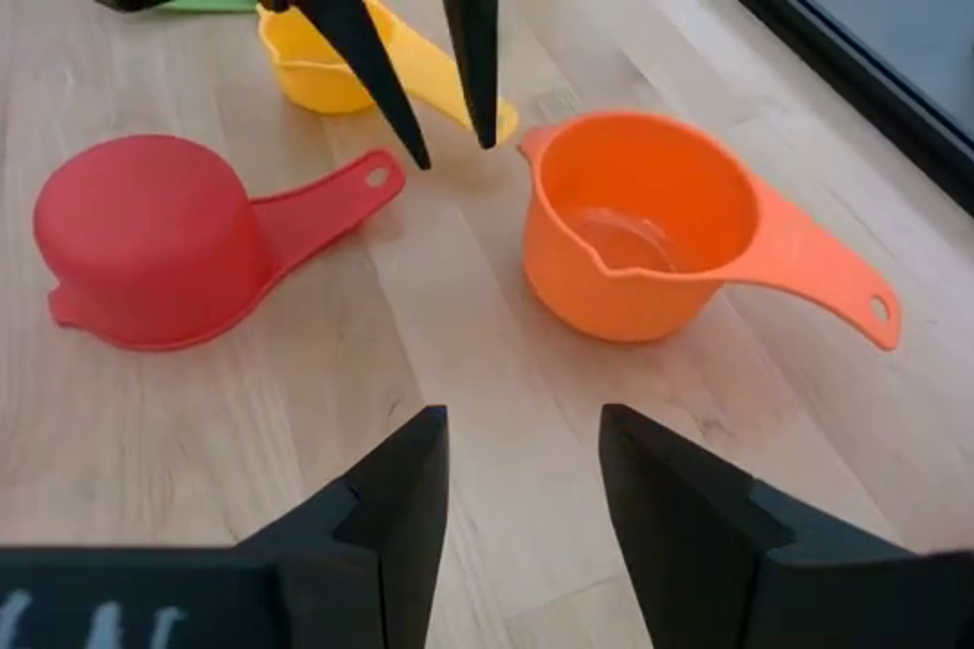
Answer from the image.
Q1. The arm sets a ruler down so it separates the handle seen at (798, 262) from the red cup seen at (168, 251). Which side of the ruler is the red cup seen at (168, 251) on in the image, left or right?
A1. left

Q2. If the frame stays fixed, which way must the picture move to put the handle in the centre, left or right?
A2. left

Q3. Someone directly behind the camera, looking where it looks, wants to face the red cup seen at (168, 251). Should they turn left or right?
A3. left

